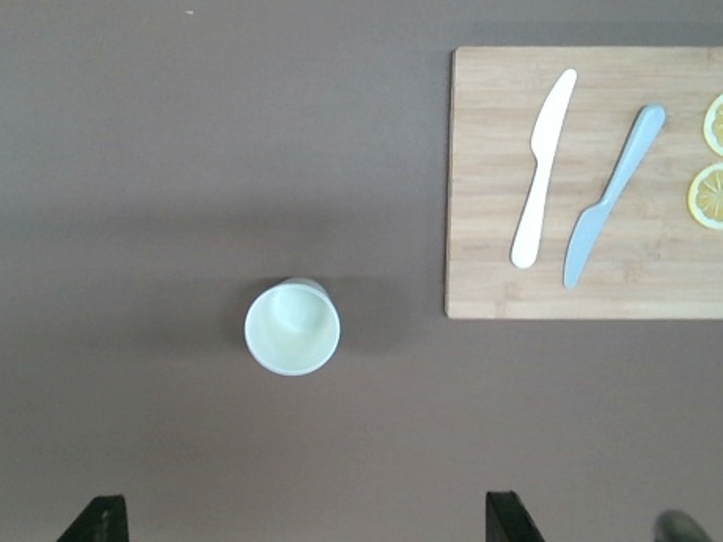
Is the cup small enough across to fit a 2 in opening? no
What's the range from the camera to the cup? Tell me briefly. 22.1 in.
